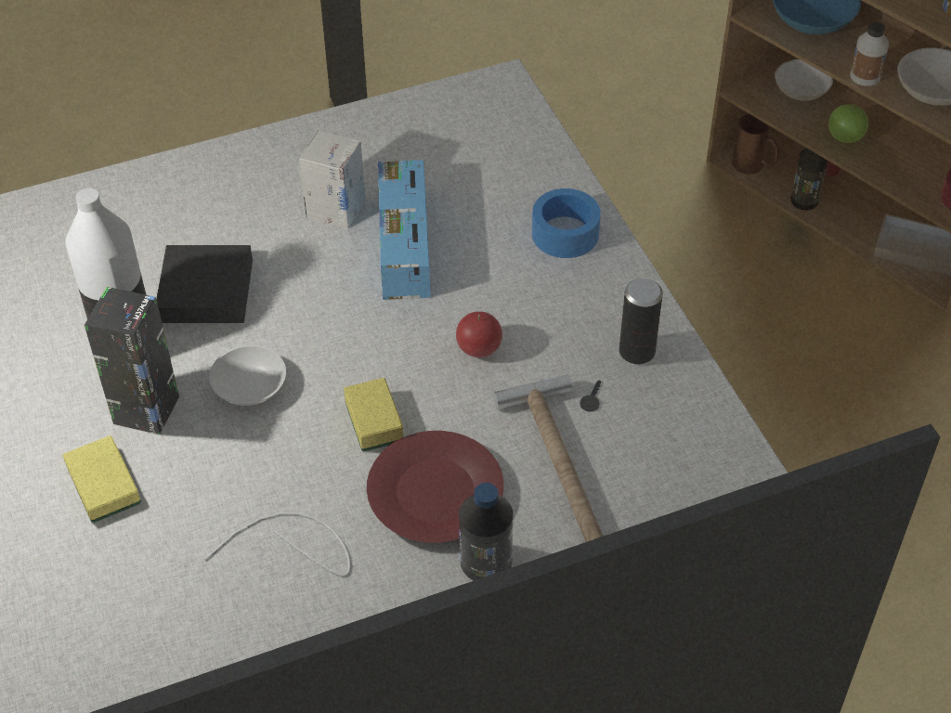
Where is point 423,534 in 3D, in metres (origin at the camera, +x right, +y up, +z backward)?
(-0.068, -0.235, -2.083)

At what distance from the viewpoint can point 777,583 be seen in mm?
1877

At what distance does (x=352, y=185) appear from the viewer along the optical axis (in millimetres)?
2430

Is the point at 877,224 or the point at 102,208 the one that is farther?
the point at 877,224

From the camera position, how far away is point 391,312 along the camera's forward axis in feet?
7.724

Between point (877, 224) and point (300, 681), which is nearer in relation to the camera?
point (300, 681)

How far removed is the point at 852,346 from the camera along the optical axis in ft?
10.353

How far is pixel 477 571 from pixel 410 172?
70.8 centimetres

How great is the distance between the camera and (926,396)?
3072 millimetres

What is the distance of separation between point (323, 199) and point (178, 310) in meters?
0.291

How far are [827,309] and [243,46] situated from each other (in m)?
1.529

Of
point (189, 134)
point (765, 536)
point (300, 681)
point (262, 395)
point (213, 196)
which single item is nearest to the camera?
point (300, 681)

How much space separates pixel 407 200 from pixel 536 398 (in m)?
0.401

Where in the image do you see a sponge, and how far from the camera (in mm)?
(373, 414), 2185 mm

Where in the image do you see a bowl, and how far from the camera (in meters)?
(247, 375), 2.272 meters

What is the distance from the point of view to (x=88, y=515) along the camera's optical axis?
2108 mm

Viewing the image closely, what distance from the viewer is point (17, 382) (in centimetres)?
227.1

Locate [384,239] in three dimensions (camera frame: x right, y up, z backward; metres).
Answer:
(-0.135, 0.175, -2.355)

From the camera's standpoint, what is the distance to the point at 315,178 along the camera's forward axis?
2.407 m
